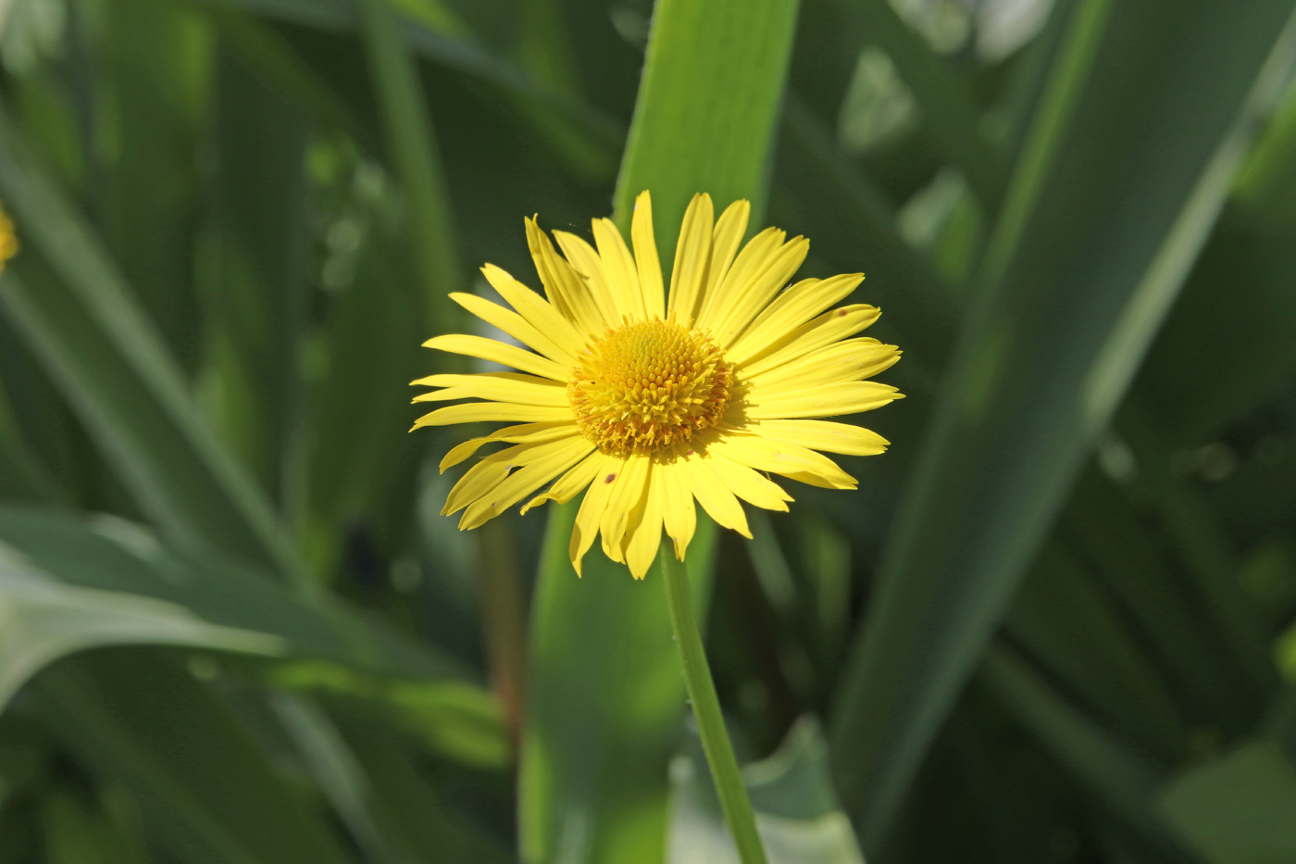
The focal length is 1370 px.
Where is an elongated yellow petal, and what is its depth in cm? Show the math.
Position in the image: (494, 414)
Opposite edges: (415, 420), (570, 411)
Size in pixels = √((570 - 415)² + (420 - 411)²) = 155 px
Real size ≈ 1.5 cm
Depth = focal length × real size / size in pixels = 1370 × 1.5 / 155 = 13.3 cm
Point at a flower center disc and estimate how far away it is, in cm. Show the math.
Position in the image: (648, 387)
Opposite edges: (572, 405), (729, 368)
Size in pixels = √((729 - 572)² + (405 - 368)²) = 161 px
Real size ≈ 1.7 cm
Depth = focal length × real size / size in pixels = 1370 × 1.7 / 161 = 14.5 cm
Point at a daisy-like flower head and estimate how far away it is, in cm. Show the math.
Position in the image: (663, 382)
Opposite edges: (417, 426), (896, 348)
Size in pixels = √((896 - 417)² + (426 - 348)²) = 485 px
Real size ≈ 5.0 cm
Depth = focal length × real size / size in pixels = 1370 × 5.0 / 485 = 14.1 cm
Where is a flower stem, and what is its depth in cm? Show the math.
Position in the image: (709, 711)
Opposite edges: (663, 545), (751, 861)
Size in pixels = √((751 - 663)² + (861 - 545)²) = 328 px
Real size ≈ 3.2 cm
Depth = focal length × real size / size in pixels = 1370 × 3.2 / 328 = 13.4 cm
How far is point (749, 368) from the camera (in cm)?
14.7
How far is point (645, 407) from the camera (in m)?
0.144
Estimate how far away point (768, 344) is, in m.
0.144
